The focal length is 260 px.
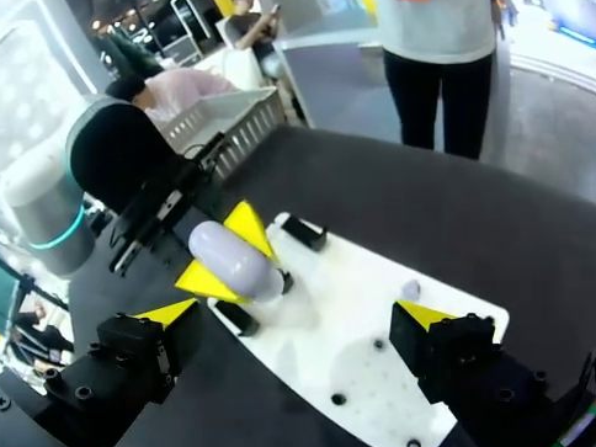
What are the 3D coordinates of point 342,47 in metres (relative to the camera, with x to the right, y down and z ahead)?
(0.298, -1.203, 1.471)

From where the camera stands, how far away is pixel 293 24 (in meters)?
2.541

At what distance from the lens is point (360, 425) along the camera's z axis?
0.165 m

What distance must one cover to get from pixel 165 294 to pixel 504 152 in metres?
1.575

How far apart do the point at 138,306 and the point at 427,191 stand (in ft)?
1.520

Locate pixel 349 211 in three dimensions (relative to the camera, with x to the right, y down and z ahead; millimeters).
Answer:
(63, -15, 317)

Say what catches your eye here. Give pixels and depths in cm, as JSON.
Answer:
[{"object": "case", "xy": [237, 260], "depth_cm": 11.7}]

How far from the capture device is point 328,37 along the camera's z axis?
3.240 ft

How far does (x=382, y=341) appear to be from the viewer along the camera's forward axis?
0.670 ft

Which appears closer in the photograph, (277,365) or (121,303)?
(277,365)

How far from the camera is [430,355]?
0.223ft

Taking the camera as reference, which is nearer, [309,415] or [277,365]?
[309,415]

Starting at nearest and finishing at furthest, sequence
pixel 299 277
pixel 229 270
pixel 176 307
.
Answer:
pixel 176 307 → pixel 229 270 → pixel 299 277

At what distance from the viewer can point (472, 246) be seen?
0.224 meters

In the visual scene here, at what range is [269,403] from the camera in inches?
8.30

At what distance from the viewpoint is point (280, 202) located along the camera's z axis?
0.374m

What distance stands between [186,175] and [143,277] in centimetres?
32.0

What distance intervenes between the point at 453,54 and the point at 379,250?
53.1cm
